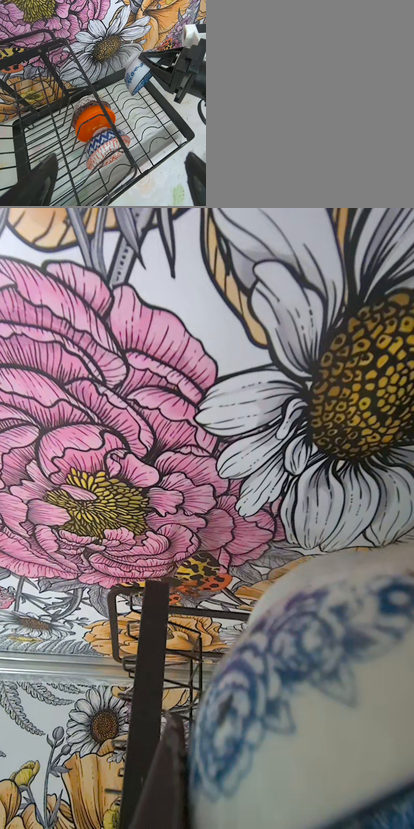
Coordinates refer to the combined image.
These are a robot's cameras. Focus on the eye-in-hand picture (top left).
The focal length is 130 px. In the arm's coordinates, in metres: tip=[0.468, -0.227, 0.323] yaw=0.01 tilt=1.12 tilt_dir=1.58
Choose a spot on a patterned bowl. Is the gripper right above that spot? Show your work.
Patterned bowl: pixel (108, 152)
Going straight down, the gripper lands at: (122, 184)
Error right in the picture ≈ -0.030 m
Error up in the picture ≈ 0.049 m
Picture right, in the arm's axes = (cos(yaw), sin(yaw)) = (cos(0.01), sin(0.01)) = (1.000, 0.010)
Picture up, in the arm's axes = (-sin(yaw), cos(yaw)) = (-0.010, 1.000)
Move = error right * picture right + error up * picture up = -0.030 * (1.000, 0.010) + 0.049 * (-0.010, 1.000) = (-0.030, 0.049) m
Target = tip + move = (0.468, -0.227) + (-0.030, 0.049) = (0.438, -0.178) m
Distance to move = sqrt((-0.030)^2 + 0.049^2) = 0.057 m
Lined up (within 0.02 m)? 0.057 >= 0.02, so no
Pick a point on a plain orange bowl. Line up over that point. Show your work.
Plain orange bowl: pixel (94, 122)
Going straight down, the gripper lands at: (122, 184)
Error right in the picture ≈ -0.070 m
Error up in the picture ≈ 0.120 m
Picture right, in the arm's axes = (cos(yaw), sin(yaw)) = (cos(0.01), sin(0.01)) = (1.000, 0.010)
Picture up, in the arm's axes = (-sin(yaw), cos(yaw)) = (-0.010, 1.000)
Move = error right * picture right + error up * picture up = -0.070 * (1.000, 0.010) + 0.120 * (-0.010, 1.000) = (-0.071, 0.119) m
Target = tip + move = (0.468, -0.227) + (-0.071, 0.119) = (0.397, -0.108) m
Distance to move = sqrt((-0.071)^2 + 0.119^2) = 0.139 m
Lined up already (within 0.02 m)? 0.139 >= 0.02, so no
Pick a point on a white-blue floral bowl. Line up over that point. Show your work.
White-blue floral bowl: pixel (134, 78)
Going straight down, the gripper lands at: (122, 184)
Error right in the picture ≈ 0.027 m
Error up in the picture ≈ 0.155 m
Picture right, in the arm's axes = (cos(yaw), sin(yaw)) = (cos(0.01), sin(0.01)) = (1.000, 0.010)
Picture up, in the arm's axes = (-sin(yaw), cos(yaw)) = (-0.010, 1.000)
Move = error right * picture right + error up * picture up = 0.027 * (1.000, 0.010) + 0.155 * (-0.010, 1.000) = (0.025, 0.155) m
Target = tip + move = (0.468, -0.227) + (0.025, 0.155) = (0.493, -0.072) m
Distance to move = sqrt(0.025^2 + 0.155^2) = 0.157 m
Lined up already (within 0.02 m)? 0.157 >= 0.02, so no
